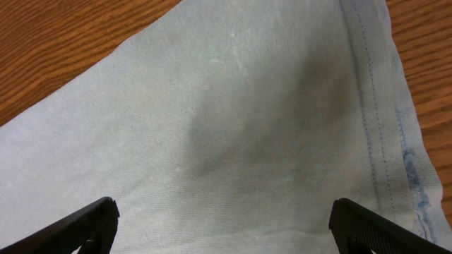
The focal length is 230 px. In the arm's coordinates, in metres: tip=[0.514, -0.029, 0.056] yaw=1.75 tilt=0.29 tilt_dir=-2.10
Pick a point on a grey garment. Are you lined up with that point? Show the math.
Grey garment: at (239, 121)
Where the gripper would land: (244, 158)
Offset right in the image ≈ -0.004 m
Offset up in the image ≈ 0.025 m
Image right, in the arm's axes = (cos(yaw), sin(yaw)) = (cos(1.75), sin(1.75)) = (-0.178, 0.984)
Image up, in the arm's axes = (-sin(yaw), cos(yaw)) = (-0.984, -0.178)
Move = offset right · image right + offset up · image up = -0.004 · (-0.178, 0.984) + 0.025 · (-0.984, -0.178) = (-0.024, -0.008) m
Goal = tip + move = (0.514, -0.029) + (-0.024, -0.008) = (0.490, -0.037) m
Distance to move = √((-0.024)² + (-0.008)²) = 0.025 m
Lined up (within 0.02 m)? 0.025 ≥ 0.02, so no
